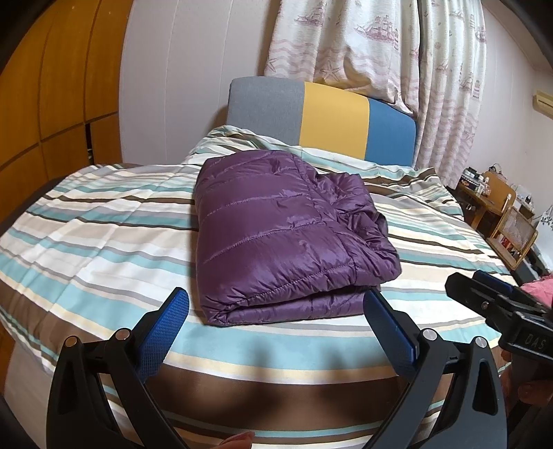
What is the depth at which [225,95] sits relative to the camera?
3.705ft

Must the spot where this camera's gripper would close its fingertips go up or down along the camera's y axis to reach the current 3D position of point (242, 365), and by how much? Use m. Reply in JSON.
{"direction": "down", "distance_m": 0.095}

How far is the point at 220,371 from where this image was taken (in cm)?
16.6

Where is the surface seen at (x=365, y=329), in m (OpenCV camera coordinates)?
(0.108, 0.120, 0.223)

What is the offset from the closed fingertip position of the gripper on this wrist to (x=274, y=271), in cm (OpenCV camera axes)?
(-0.1, 0.1, 5.7)

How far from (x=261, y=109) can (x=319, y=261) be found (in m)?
0.982

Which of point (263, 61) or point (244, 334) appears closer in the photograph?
point (244, 334)

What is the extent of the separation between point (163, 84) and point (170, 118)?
262mm

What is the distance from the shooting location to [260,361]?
0.181 m

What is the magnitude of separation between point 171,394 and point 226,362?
67 mm

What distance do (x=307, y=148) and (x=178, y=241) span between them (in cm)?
86.5

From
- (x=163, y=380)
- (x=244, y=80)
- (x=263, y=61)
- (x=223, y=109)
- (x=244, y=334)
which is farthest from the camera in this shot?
(x=223, y=109)

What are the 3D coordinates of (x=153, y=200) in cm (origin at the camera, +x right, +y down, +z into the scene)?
(-25.6, -6.4, 39.1)

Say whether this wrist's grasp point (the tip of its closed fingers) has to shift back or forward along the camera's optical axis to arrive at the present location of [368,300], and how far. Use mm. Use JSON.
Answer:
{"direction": "back", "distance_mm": 30}

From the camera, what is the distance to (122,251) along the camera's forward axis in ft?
0.876

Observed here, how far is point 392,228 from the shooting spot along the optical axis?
0.449 meters

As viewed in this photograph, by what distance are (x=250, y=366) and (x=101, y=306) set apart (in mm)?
195

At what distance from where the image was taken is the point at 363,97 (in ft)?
3.199

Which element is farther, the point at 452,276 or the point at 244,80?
the point at 244,80

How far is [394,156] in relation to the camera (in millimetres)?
1077

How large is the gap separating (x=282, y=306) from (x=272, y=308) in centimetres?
1.1

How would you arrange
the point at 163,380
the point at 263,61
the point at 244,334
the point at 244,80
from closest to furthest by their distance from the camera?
the point at 163,380, the point at 244,334, the point at 244,80, the point at 263,61

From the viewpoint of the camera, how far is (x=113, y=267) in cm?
23.7

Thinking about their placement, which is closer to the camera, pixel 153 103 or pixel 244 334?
pixel 244 334

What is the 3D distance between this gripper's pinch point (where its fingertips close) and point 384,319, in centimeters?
6.9

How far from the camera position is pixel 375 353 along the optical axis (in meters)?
0.195

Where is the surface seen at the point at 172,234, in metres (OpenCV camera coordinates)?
(-0.167, 0.006, 0.315)
